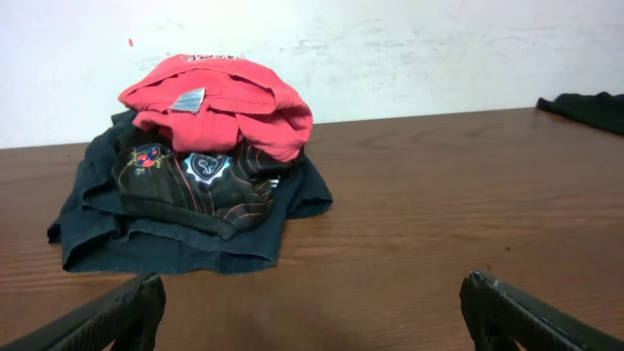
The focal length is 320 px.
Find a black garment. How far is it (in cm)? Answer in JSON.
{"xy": [205, 191], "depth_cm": 31.5}
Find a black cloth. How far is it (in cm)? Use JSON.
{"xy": [111, 240], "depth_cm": 32.1}
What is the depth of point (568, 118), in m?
0.60
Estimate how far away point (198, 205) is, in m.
0.32
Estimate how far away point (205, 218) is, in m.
0.32
